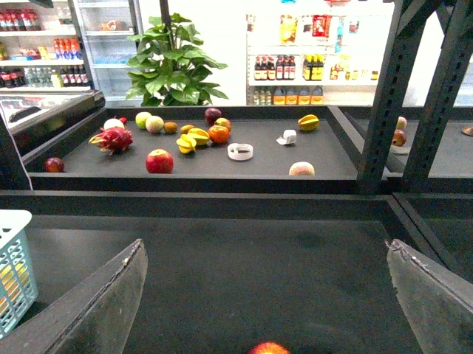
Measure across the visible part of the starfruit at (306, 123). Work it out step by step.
Real span ≈ 9.0 cm
Edges: (299, 126), (318, 119)
Span in pixels = √((318 - 299)² + (126 - 119)²) = 20 px
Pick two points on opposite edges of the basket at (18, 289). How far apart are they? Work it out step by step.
Real span ≈ 20.2 cm
Edges: (18, 210), (18, 321)
Span in pixels = 321 - 210 = 111 px
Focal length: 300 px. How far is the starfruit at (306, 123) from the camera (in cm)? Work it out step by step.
Depth = focal length × real span / span in pixels = 300 × 9.0 / 20 = 135.0 cm
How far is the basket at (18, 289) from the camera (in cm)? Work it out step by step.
Depth = focal length × real span / span in pixels = 300 × 20.2 / 111 = 54.6 cm
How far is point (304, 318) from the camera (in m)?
0.56
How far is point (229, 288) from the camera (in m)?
0.62
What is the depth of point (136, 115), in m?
1.58
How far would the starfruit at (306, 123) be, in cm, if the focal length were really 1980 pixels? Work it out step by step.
Depth = focal length × real span / span in pixels = 1980 × 9.0 / 20 = 891.0 cm
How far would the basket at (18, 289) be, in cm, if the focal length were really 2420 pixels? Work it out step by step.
Depth = focal length × real span / span in pixels = 2420 × 20.2 / 111 = 440.4 cm
